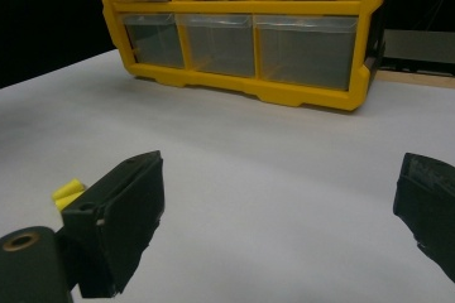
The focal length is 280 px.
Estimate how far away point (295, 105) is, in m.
0.347
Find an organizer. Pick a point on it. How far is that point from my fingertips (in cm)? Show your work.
Where the fingertips would meet: pixel (272, 167), depth ~ 11.2 cm
Organizer: pixel (290, 52), depth ~ 32.6 cm
Ahead = object depth - fingertip depth = 32.6 - 11.2 = 21.4 cm
Right of the fingertips ~ 3.8 cm
Down from the fingertips ~ -12.4 cm
Distance = sqrt(ahead**2 + right**2 + down**2) = sqrt(21.4**2 + 3.8**2 + (-12.4)**2) = 25.0 cm
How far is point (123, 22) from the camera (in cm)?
41.6
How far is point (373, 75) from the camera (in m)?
0.349
